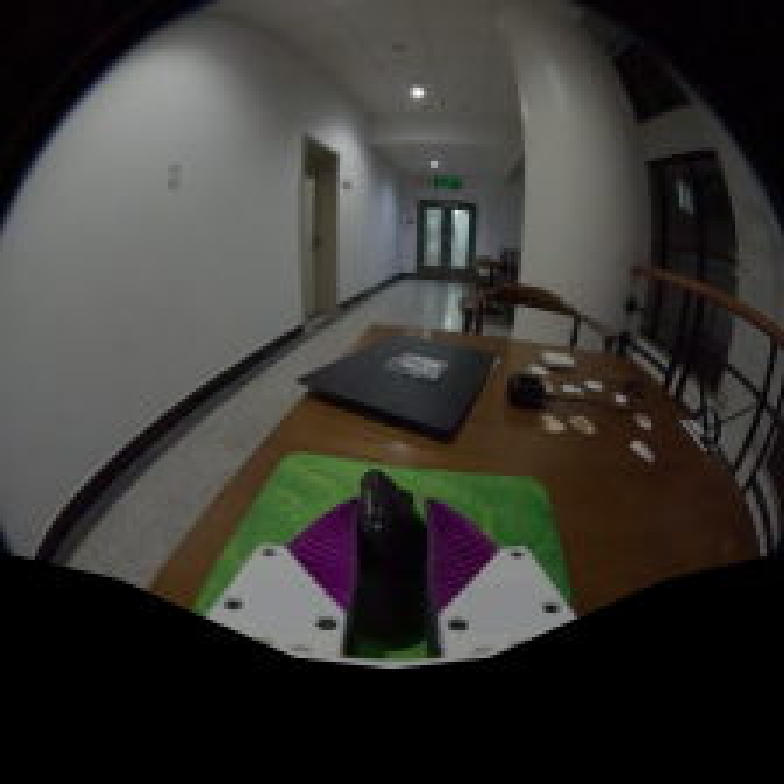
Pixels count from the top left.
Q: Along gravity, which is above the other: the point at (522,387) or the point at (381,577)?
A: the point at (381,577)
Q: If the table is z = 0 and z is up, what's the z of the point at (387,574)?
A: approx. 7.8 centimetres
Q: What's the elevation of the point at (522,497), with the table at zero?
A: approx. 0.0 centimetres
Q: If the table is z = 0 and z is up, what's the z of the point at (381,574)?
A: approx. 7.9 centimetres
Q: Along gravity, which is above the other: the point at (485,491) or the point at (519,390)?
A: the point at (519,390)
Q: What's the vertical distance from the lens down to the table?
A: approx. 20.0 centimetres
